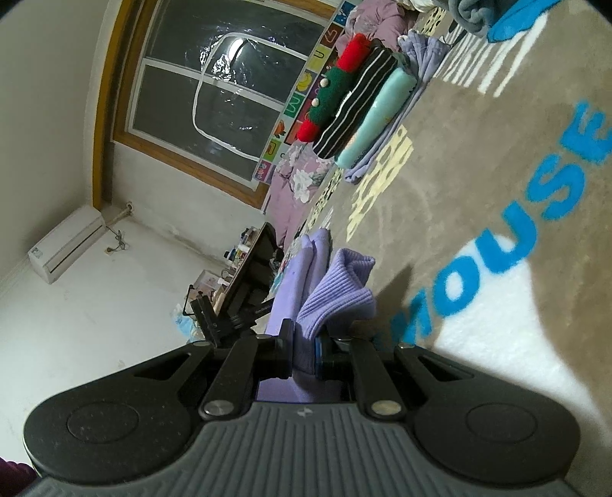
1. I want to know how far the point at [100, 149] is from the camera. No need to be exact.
1.92 m
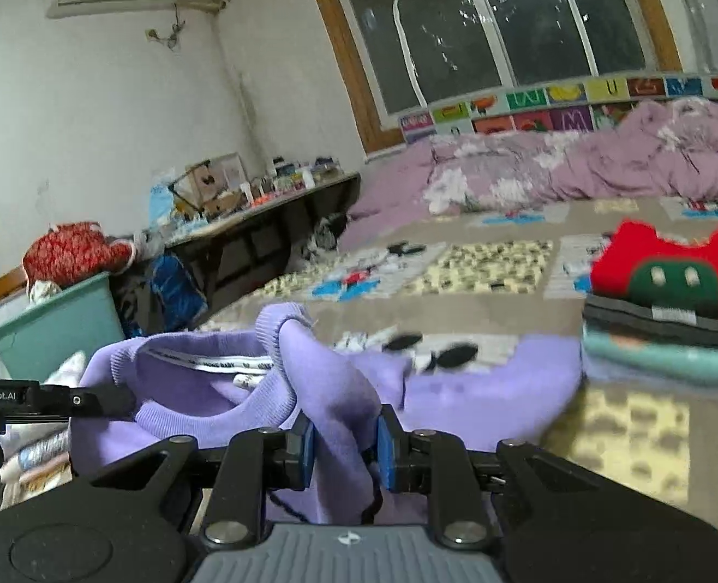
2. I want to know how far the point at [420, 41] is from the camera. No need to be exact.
1.59 m
